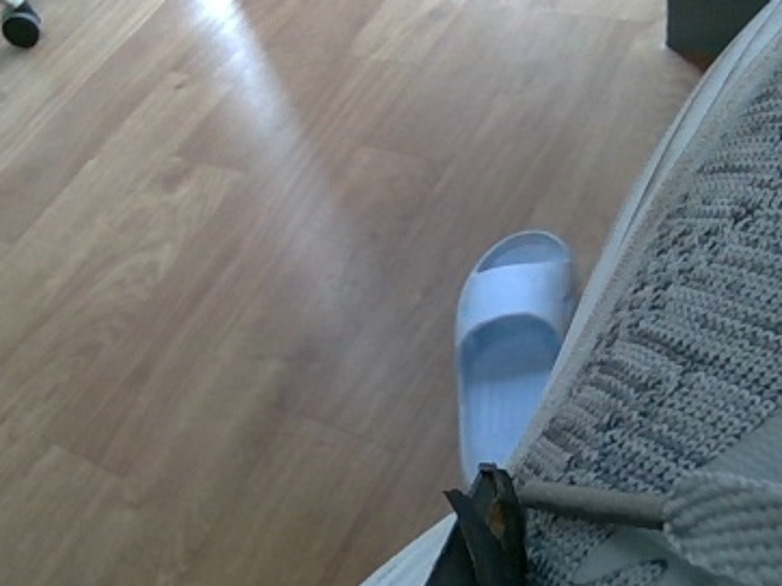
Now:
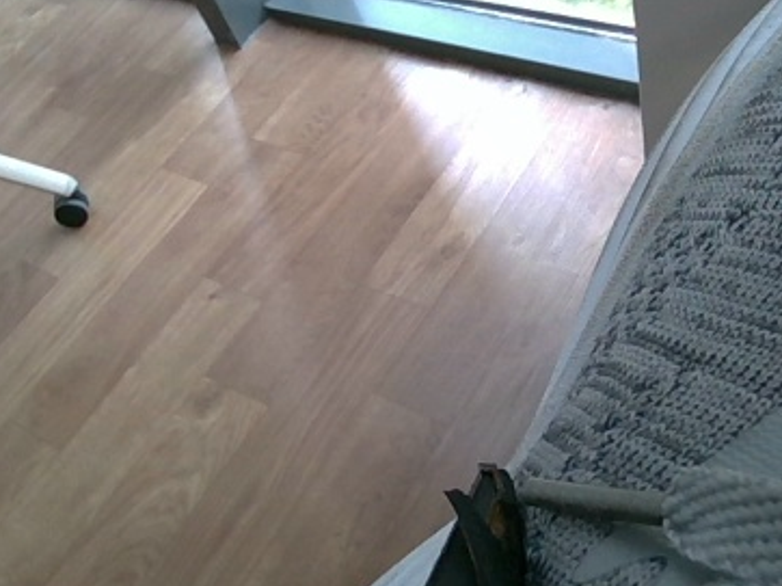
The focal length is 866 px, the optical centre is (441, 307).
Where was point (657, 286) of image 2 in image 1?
on the gripper
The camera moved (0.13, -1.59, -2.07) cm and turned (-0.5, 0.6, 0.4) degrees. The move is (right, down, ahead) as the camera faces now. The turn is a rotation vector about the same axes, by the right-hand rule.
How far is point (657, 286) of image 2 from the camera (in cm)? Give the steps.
In image 1: it moves with the camera, so can't triangulate
Depth ≈ 9.9 cm
